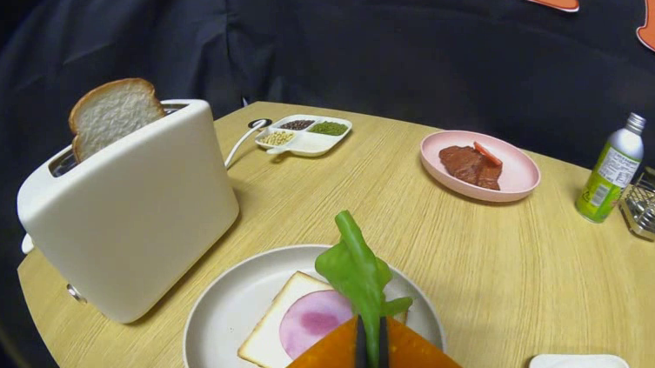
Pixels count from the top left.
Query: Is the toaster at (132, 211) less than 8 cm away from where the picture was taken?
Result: No.
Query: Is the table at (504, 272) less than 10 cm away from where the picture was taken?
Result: No.
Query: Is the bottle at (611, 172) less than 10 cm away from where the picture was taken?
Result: No.
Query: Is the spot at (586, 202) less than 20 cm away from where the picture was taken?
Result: No.
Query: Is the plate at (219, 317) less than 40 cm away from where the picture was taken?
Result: Yes.
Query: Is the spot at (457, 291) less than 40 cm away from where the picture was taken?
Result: Yes.
